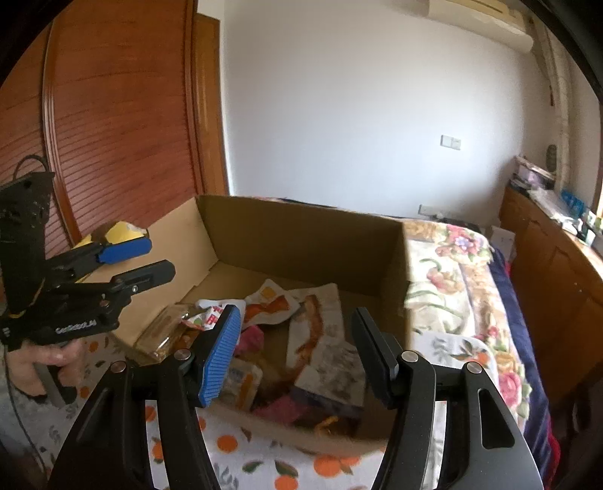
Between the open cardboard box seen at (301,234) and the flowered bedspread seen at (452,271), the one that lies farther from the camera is the flowered bedspread.
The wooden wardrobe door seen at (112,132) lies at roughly 557 mm from the camera.
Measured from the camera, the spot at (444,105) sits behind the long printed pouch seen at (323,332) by 953 mm.
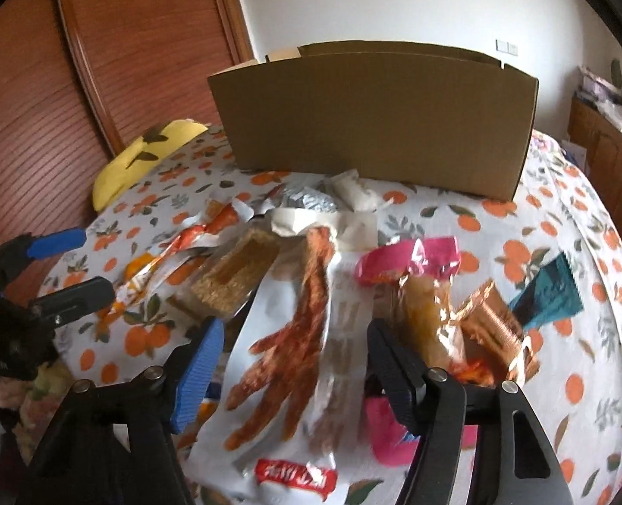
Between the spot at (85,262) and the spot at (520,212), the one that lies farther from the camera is the spot at (85,262).
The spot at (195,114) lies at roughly 838 mm from the camera.
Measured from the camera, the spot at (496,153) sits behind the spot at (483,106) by 26 mm.
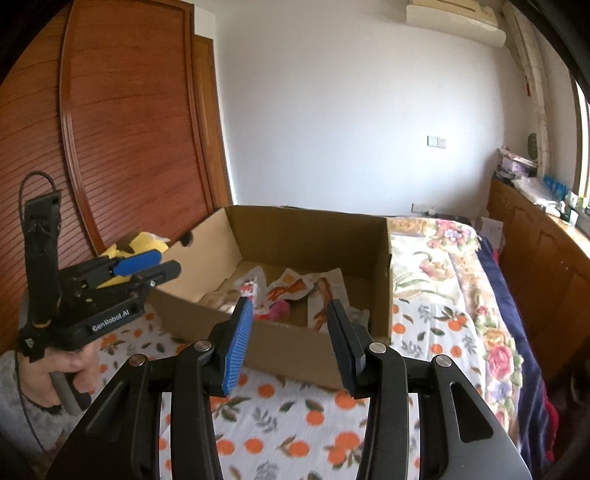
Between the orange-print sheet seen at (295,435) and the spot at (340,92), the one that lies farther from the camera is the spot at (340,92).
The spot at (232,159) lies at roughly 2166 mm from the camera.
